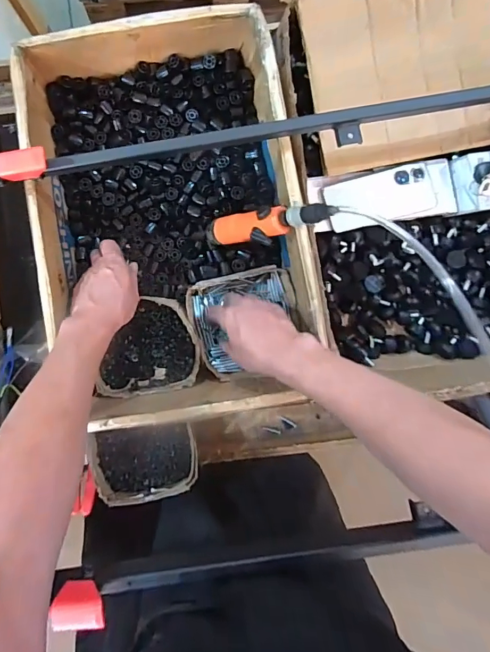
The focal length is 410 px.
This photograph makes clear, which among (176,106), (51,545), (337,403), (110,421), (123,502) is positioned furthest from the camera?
(123,502)

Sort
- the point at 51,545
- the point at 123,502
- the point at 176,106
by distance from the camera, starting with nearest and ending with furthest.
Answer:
1. the point at 51,545
2. the point at 176,106
3. the point at 123,502

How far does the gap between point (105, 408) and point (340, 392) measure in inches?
11.84

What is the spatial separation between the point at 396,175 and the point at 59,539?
0.601 meters

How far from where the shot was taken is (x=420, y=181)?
619 mm

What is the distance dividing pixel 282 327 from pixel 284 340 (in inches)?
0.91

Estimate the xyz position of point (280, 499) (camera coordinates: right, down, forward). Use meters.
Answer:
(0.042, 0.254, 0.762)

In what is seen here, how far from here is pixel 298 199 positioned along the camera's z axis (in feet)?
1.710

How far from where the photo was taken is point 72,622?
0.485 m

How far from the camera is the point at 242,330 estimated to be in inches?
21.20

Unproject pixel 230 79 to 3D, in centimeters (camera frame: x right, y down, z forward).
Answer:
(-2.0, -38.1, 57.5)

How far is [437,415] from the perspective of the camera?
430 mm

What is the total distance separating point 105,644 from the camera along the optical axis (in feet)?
2.002

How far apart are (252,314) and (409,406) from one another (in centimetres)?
19.3

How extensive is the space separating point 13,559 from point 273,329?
33.1cm

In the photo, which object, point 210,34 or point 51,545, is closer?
point 51,545

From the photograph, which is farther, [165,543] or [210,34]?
[165,543]

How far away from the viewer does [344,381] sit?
48.1 centimetres

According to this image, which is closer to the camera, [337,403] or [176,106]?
[337,403]

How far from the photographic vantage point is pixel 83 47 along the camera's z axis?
47.4cm

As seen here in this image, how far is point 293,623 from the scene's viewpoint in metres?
0.445

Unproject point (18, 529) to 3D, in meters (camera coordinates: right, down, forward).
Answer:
(-0.178, 0.151, 0.342)

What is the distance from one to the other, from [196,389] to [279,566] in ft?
0.743
